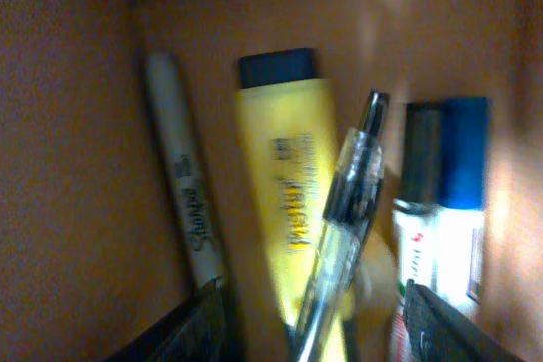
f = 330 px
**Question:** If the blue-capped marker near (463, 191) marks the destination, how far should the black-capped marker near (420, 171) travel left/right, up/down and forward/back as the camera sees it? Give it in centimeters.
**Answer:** Right by 1.4cm, down by 0.7cm and back by 0.1cm

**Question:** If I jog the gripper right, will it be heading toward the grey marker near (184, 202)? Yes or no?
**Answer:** No

